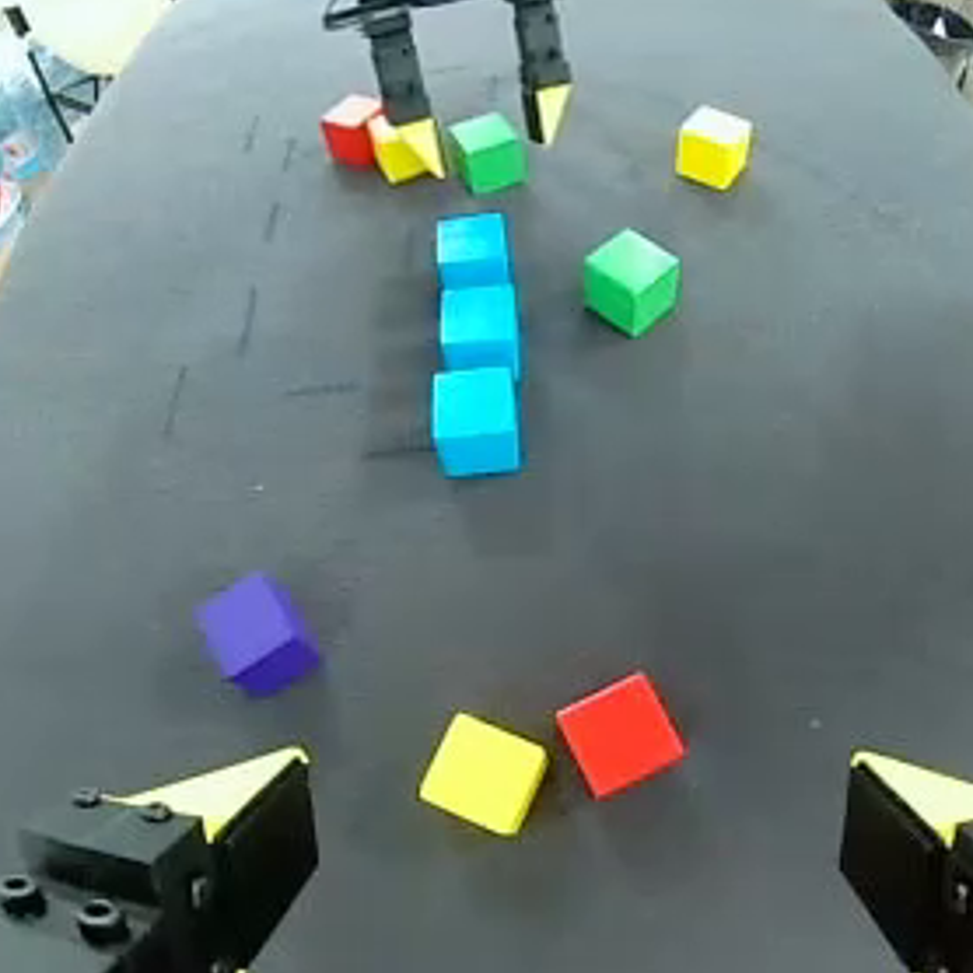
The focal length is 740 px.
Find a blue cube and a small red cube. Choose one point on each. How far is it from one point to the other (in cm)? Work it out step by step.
Blue cube: at (477, 407), depth ≈ 27.4 cm
Small red cube: at (617, 733), depth ≈ 21.9 cm
Offset across the image ≈ 11.7 cm
Depth offset = 27.4 − 21.9 = 5.5 cm
Total distance = √(offset across the image² + depth offset²) = √(11.7² + 5.5²) = 12.9 cm
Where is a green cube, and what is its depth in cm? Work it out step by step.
Location: (631, 278)
Edges: (598, 315), (662, 250)
Size in pixels = √((662 − 598)² + (315 − 250)²) = 91 px
True size ≈ 4.0 cm
Distance = focal length × true size ÷ size in pixels = 740 × 4.0 ÷ 91 = 32.5 cm
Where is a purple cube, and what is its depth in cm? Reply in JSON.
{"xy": [250, 621], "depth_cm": 23.6}
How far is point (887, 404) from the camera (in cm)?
30.5
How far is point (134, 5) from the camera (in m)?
1.117
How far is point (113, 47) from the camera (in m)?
1.207
